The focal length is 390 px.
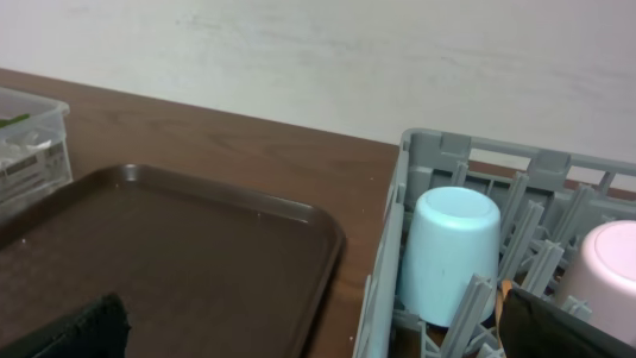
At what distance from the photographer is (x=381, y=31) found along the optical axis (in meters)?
0.544

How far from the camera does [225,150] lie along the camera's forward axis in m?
0.548

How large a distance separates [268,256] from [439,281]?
16.0 cm

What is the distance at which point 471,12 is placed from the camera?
19.80 inches

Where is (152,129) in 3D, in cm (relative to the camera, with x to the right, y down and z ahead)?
(-25.6, -7.7, 58.7)

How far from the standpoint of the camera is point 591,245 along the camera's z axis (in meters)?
0.248

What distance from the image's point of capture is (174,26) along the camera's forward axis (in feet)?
2.073

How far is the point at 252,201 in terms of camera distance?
0.429m

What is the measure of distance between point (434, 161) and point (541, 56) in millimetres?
228

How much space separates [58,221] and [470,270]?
1.243 ft

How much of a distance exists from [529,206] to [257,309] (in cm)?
23.6

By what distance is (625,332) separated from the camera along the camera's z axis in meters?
0.236

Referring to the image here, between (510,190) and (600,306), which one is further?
(510,190)

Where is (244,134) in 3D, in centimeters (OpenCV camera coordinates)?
(-11.5, -6.8, 59.9)

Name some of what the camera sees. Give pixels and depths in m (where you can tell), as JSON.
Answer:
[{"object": "light blue cup", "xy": [448, 251], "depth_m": 0.262}, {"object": "grey dishwasher rack", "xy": [402, 211]}, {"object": "large brown serving tray", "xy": [165, 268], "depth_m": 0.334}]

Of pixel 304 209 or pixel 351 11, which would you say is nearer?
pixel 304 209

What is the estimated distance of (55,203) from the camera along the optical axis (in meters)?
0.385

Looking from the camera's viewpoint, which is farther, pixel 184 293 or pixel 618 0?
pixel 618 0
